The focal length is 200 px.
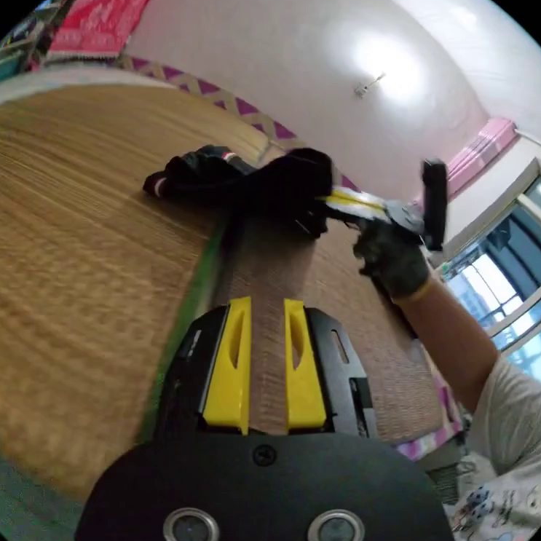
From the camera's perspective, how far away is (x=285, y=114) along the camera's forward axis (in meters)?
1.472

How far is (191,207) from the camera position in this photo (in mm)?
337

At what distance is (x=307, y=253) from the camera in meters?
0.521

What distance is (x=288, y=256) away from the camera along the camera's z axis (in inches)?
17.56

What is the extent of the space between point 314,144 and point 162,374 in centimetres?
195.8

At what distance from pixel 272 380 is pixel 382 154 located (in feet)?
6.904

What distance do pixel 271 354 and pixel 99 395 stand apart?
205 millimetres

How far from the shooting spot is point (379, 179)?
174.0 centimetres

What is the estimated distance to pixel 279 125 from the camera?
4.968 feet

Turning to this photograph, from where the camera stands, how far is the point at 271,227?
1.561 feet

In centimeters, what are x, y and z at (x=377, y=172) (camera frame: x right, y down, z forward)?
(101.0, -96.3, 170.4)

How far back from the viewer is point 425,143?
140.8 cm

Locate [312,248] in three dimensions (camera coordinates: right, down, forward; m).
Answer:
(0.114, -0.061, 0.557)

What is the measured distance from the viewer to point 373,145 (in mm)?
1558

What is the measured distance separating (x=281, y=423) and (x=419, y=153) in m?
2.315

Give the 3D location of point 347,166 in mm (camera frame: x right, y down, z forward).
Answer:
(706, -985, 1713)
